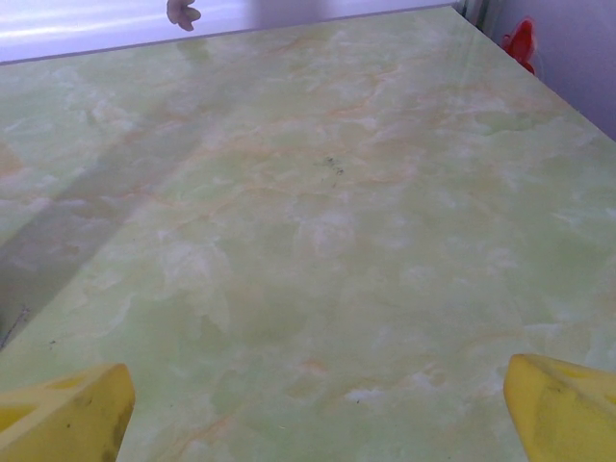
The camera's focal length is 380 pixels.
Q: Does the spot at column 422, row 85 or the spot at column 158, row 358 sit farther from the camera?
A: spot at column 422, row 85
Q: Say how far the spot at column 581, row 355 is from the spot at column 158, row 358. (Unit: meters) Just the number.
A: 0.183
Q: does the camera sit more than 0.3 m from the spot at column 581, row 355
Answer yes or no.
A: No
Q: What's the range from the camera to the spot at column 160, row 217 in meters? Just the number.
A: 0.218
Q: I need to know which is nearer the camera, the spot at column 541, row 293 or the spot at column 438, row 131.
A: spot at column 541, row 293
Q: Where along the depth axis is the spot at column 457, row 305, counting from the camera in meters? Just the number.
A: 0.175
